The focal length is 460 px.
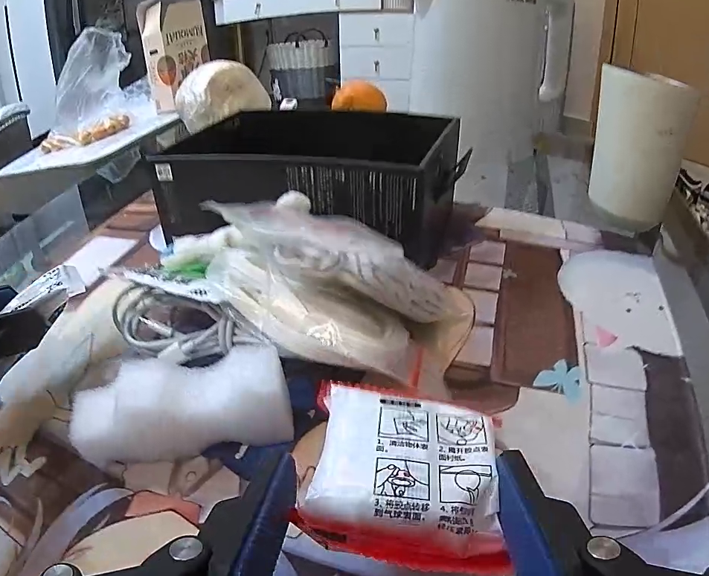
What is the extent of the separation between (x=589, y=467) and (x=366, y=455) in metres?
0.105

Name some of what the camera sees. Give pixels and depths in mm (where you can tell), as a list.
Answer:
- cable (172, 333)
- red-edged packet (410, 474): 105 mm

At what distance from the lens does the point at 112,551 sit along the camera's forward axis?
5.22 inches

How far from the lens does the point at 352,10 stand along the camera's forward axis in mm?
1747

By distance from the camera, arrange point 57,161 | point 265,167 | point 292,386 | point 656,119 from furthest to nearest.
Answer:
point 57,161
point 656,119
point 265,167
point 292,386

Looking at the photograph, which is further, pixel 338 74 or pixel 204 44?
pixel 338 74

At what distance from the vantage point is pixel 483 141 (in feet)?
1.433

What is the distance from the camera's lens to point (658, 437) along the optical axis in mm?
162

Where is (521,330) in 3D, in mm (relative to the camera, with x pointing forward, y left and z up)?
(225, -86, -21)

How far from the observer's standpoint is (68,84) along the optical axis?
993 millimetres

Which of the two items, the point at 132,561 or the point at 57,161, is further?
the point at 57,161

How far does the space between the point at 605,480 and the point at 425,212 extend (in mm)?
151

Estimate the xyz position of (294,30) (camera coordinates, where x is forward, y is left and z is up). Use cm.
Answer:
(220.8, 34.7, 141.5)

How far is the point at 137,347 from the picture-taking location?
0.678ft

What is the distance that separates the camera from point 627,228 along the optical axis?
325 millimetres

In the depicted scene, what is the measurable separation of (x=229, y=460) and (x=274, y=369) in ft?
0.145

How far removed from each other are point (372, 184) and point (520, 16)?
291 millimetres

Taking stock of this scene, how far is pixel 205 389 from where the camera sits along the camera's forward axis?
0.157m
